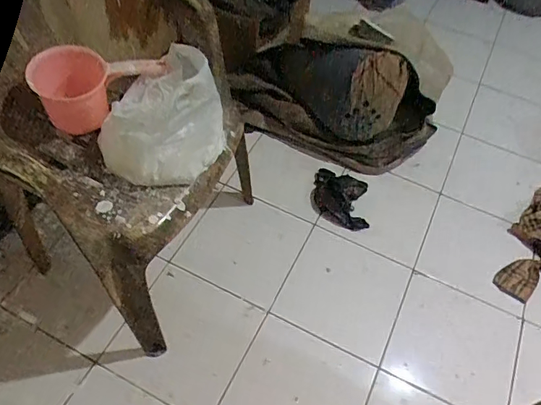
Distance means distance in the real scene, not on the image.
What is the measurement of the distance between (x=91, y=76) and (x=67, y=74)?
44 mm

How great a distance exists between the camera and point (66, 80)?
89.4 centimetres

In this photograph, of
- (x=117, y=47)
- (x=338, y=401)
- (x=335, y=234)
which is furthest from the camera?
(x=117, y=47)

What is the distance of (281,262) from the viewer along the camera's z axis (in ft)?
4.418

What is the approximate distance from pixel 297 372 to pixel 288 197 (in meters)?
0.601

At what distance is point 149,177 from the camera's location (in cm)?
85.6

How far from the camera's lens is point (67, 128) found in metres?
0.942

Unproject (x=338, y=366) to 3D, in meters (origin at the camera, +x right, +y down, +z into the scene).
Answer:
(0.168, 0.406, 1.117)

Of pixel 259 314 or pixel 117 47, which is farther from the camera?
pixel 117 47

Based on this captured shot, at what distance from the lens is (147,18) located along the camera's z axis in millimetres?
1321

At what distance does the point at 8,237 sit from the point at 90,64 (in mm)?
559

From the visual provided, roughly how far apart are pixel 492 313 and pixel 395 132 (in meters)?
0.657

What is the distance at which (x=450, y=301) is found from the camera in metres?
1.234

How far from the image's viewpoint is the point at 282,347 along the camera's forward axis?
1137mm

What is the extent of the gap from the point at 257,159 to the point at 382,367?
69.3 cm

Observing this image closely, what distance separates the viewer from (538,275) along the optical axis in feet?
4.267

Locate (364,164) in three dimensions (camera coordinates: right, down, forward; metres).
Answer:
(0.317, -0.127, 1.512)

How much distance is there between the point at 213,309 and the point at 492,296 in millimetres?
778

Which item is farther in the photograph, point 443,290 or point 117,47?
point 117,47

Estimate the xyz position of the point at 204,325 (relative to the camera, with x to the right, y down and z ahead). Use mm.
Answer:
(-169, 314, 1148)

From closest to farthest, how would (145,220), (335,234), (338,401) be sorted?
1. (145,220)
2. (338,401)
3. (335,234)

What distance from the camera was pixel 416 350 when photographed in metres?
1.156

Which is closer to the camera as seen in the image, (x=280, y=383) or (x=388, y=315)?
(x=280, y=383)
